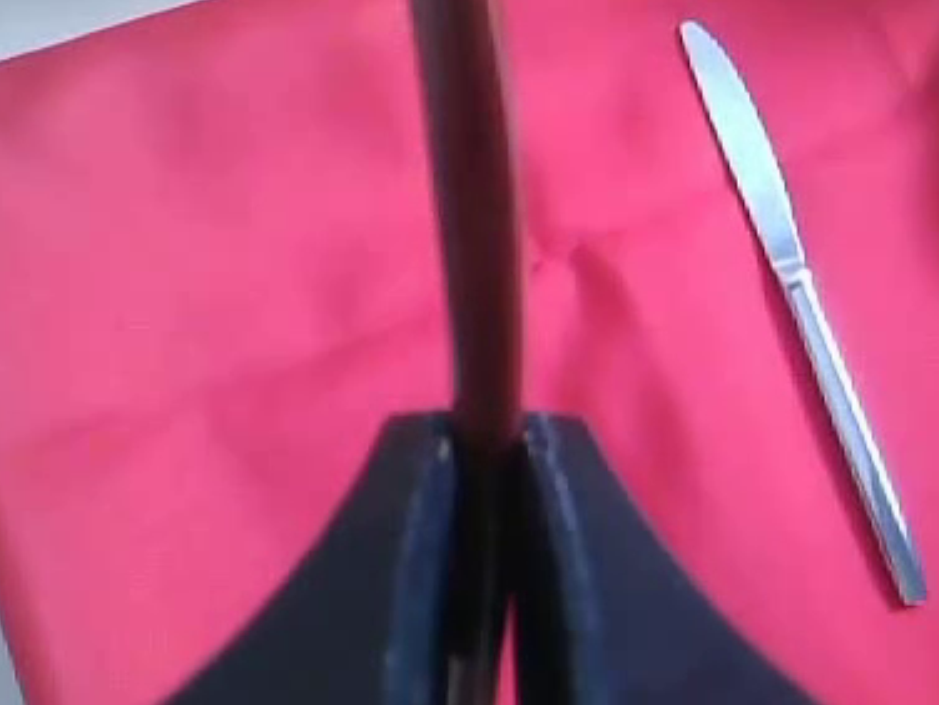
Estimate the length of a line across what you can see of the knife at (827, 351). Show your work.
Physical span ~ 20.8 cm
Edges: (697, 23), (925, 597)
Apparent span = sqrt((925 - 697)**2 + (597 - 23)**2) = 618 px
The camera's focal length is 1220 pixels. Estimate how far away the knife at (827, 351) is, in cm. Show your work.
Distance from the camera = focal length * physical span / apparent span = 1220 * 20.8 / 618 = 41.1 cm
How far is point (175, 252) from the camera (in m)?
0.398
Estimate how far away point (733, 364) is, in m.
0.411
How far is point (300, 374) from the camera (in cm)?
39.4
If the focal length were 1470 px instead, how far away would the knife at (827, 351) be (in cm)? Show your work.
Distance from the camera = focal length * physical span / apparent span = 1470 * 20.8 / 618 = 49.5 cm
